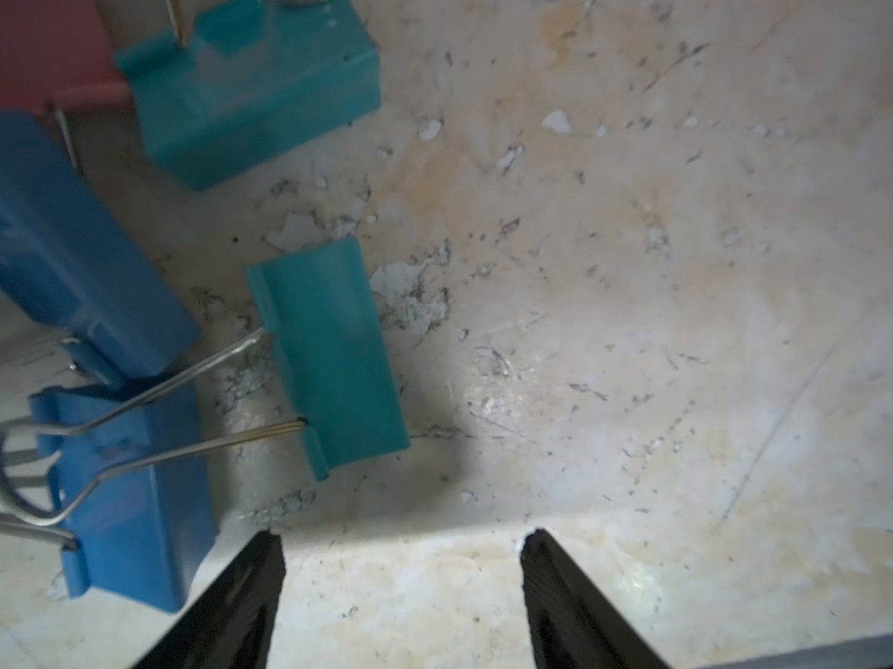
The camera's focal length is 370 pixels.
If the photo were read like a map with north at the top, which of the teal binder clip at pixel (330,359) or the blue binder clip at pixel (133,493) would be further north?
the teal binder clip
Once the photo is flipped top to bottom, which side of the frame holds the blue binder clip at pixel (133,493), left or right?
left
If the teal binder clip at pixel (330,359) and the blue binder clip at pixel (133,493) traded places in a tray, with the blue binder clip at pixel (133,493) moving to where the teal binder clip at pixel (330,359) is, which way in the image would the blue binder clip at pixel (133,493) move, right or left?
right
